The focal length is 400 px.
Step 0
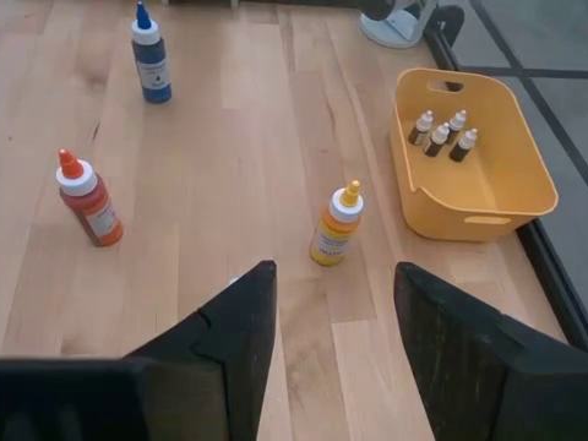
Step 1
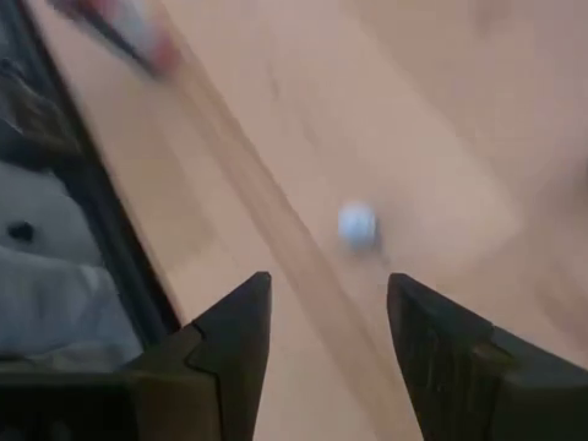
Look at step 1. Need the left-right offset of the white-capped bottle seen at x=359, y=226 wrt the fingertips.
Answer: right by 1.9 cm
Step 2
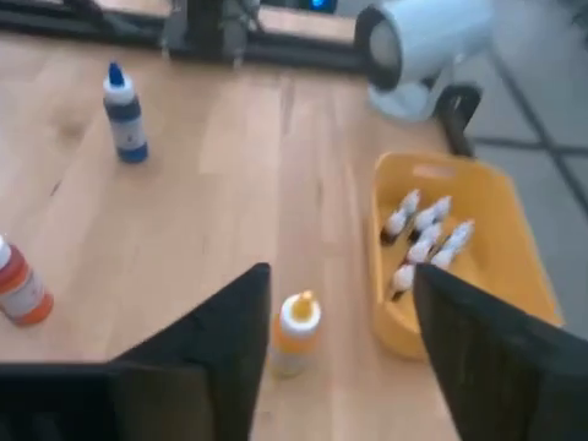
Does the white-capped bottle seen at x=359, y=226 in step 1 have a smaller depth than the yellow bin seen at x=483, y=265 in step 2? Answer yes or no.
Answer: yes
